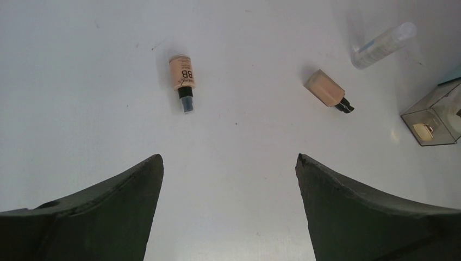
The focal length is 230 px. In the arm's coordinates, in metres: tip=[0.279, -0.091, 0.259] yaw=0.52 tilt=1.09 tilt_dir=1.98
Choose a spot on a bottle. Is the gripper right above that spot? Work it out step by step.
Bottle: pixel (389, 42)
Going straight down, the gripper lands at: (201, 170)
Offset right in the picture ≈ 0.317 m
Offset up in the picture ≈ 0.218 m
Picture right, in the arm's axes = (cos(yaw), sin(yaw)) = (cos(0.52), sin(0.52)) = (0.868, 0.497)
Picture up, in the arm's axes = (-sin(yaw), cos(yaw)) = (-0.497, 0.868)
Move = offset right × picture right + offset up × picture up = 0.317 × (0.868, 0.497) + 0.218 × (-0.497, 0.868) = (0.167, 0.347) m
New position = tip + move = (0.279, -0.091) + (0.167, 0.347) = (0.446, 0.256) m
Distance to move = √(0.167² + 0.347²) = 0.385 m
Lined up (within 0.02 m)? 0.385 ≥ 0.02, so no
